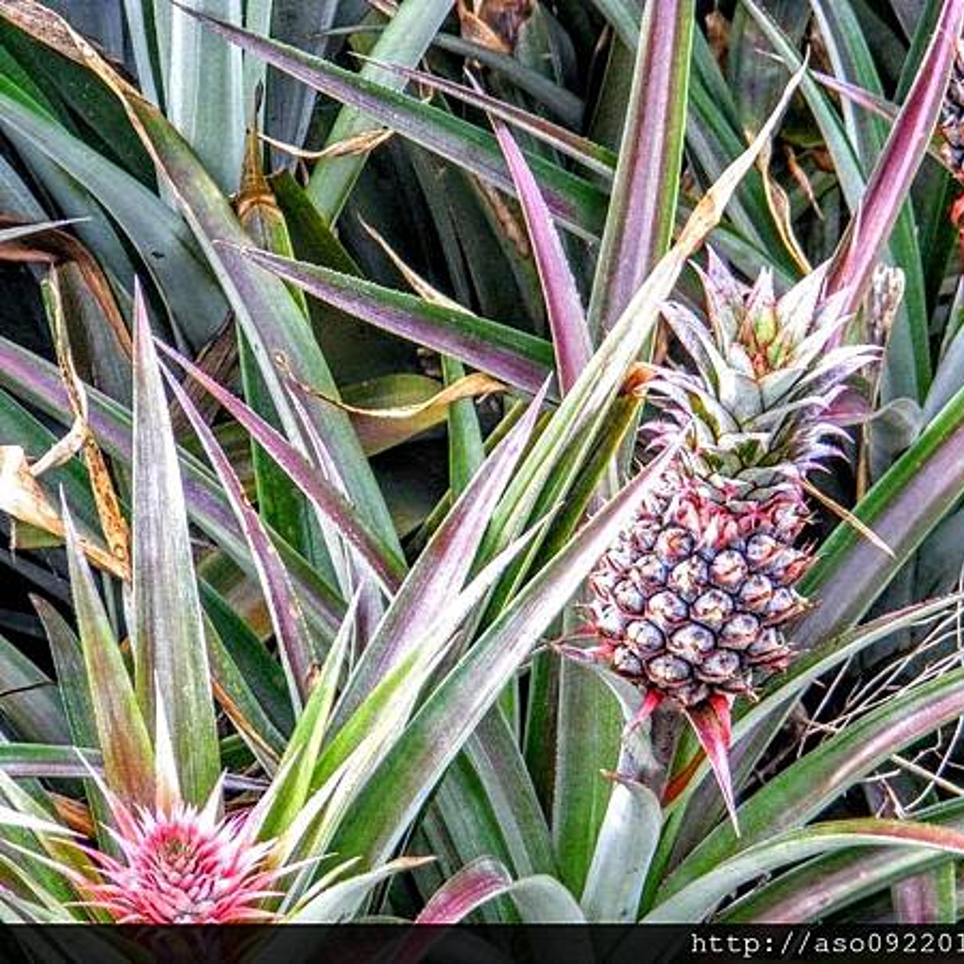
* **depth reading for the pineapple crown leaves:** 0.920m.
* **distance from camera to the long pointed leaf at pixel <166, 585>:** 0.991m.
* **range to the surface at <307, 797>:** 0.952m.
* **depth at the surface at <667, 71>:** 1.189m.
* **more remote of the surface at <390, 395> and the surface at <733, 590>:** The surface at <390, 395>.
